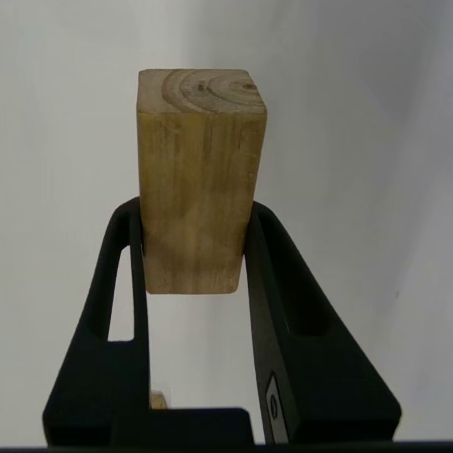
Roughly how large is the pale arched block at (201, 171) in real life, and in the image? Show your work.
Physical span ≈ 6.5 cm
Opposite edges: (201, 69), (201, 294)
Span in the image = 294 - 69 = 225 px
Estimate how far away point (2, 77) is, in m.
0.200
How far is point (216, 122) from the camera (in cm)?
9.4
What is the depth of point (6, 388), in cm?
34.1
